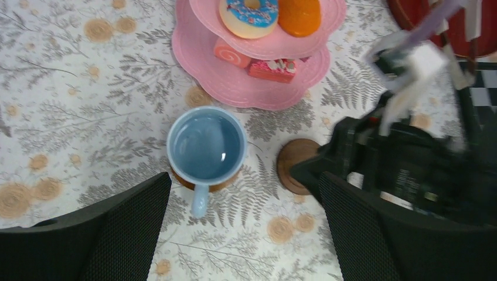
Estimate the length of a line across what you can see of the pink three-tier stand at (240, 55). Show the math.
True size ~ 25.2 cm
Opposite edges: (174, 55), (329, 55)
Size in the image = 329 - 174 = 155 px
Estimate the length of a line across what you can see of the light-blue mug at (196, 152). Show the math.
True size ~ 8.5 cm
Opposite edges: (169, 132), (229, 178)
Size in the image = sqrt((229 - 169)**2 + (178 - 132)**2) = 76 px
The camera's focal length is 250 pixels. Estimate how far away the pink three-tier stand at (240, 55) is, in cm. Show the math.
Distance = focal length * true size / size in the image = 250 * 25.2 / 155 = 40.6 cm
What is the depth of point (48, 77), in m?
0.36
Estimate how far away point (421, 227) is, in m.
0.07
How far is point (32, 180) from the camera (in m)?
0.33
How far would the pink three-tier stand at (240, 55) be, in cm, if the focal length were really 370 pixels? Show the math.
Distance = focal length * true size / size in the image = 370 * 25.2 / 155 = 60.2 cm
